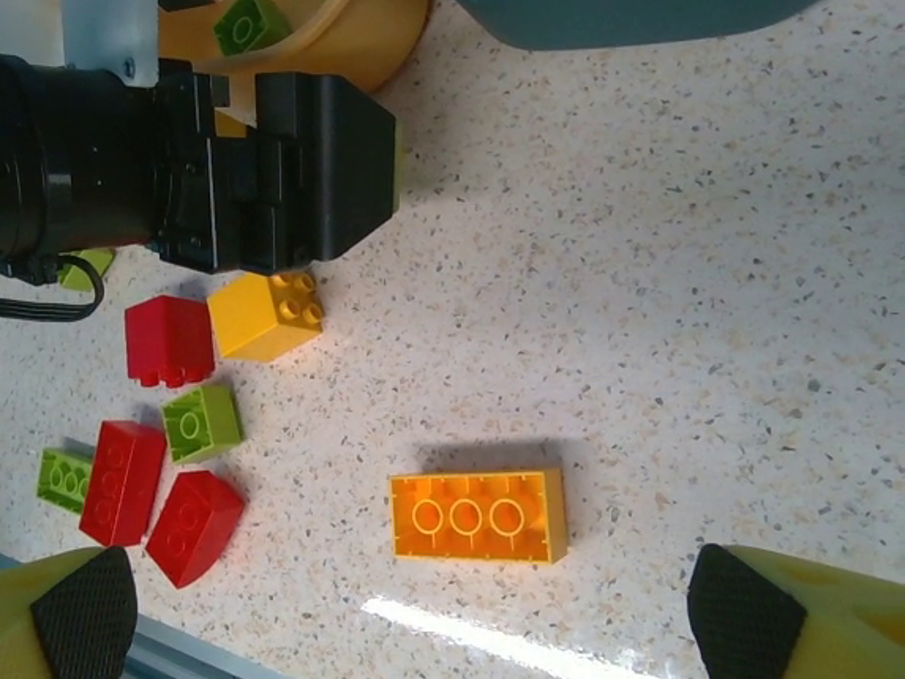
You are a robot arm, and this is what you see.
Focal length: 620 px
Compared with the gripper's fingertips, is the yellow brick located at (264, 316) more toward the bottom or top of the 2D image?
top
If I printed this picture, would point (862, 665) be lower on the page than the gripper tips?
yes
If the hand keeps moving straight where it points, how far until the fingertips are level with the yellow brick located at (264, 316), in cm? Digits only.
18.5
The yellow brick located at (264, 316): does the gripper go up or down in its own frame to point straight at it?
down
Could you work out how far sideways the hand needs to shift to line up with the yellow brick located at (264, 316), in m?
left by 0.063
